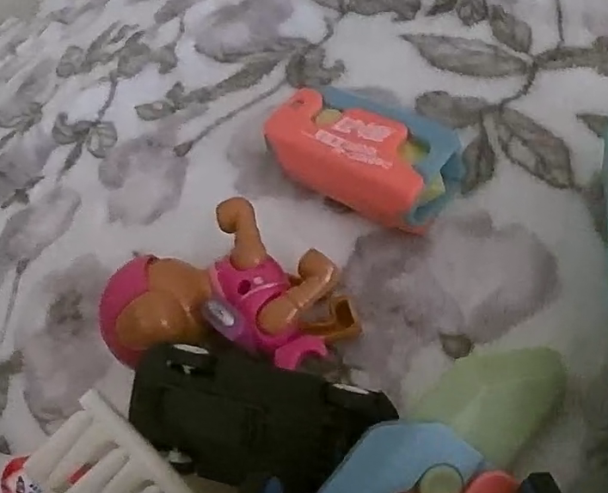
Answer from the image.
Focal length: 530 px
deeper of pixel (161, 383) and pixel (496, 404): Pixel (161, 383).
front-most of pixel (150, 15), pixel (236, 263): Pixel (236, 263).
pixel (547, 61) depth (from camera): 19.3 cm.
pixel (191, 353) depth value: 13.9 cm.
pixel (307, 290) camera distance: 14.7 cm.
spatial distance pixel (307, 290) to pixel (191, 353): 3.6 cm.
